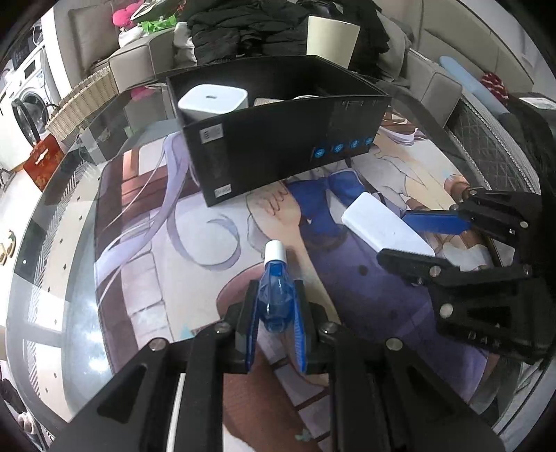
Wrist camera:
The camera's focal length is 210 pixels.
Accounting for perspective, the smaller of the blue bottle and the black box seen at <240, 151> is the blue bottle.
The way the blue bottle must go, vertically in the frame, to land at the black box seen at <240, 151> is up.
